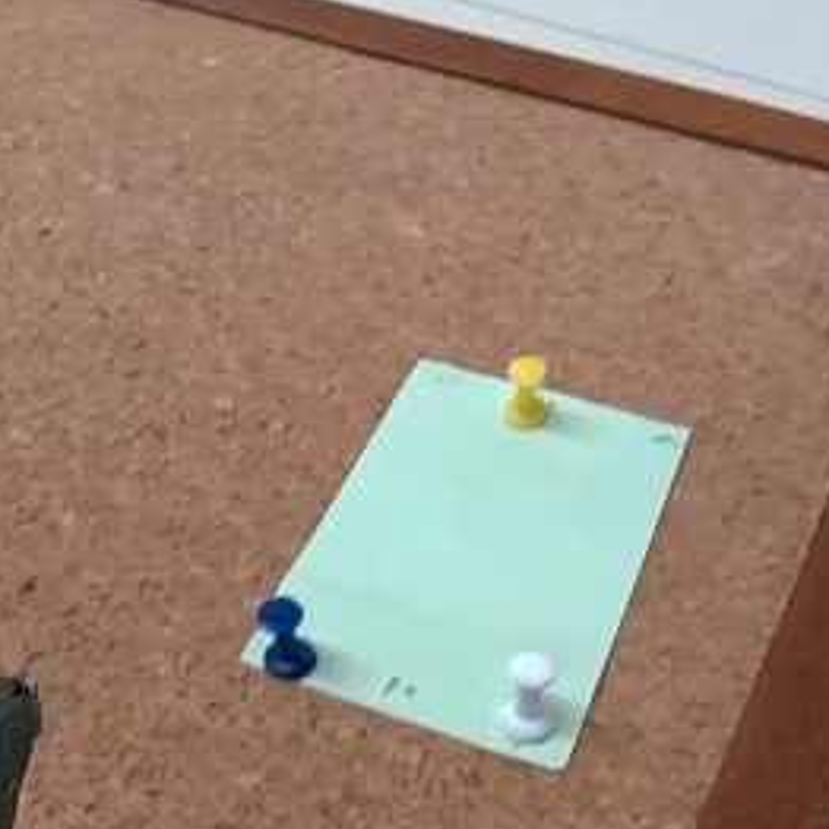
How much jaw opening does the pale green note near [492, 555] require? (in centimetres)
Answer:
5.1 cm
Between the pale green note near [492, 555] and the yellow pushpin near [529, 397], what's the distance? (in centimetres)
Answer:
3.3 cm
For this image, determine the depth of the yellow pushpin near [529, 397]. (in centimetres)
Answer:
21.3 cm
